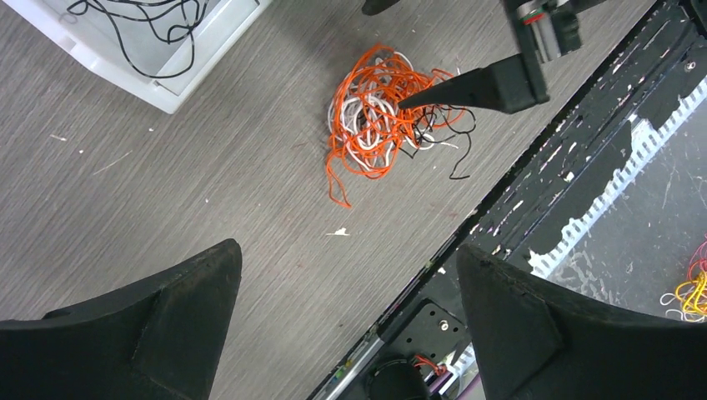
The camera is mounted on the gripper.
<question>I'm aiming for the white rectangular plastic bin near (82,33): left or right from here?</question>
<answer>left</answer>
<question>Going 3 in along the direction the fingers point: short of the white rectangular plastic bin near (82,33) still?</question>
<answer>yep</answer>
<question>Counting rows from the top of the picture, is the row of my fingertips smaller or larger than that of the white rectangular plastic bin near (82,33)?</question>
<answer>larger</answer>
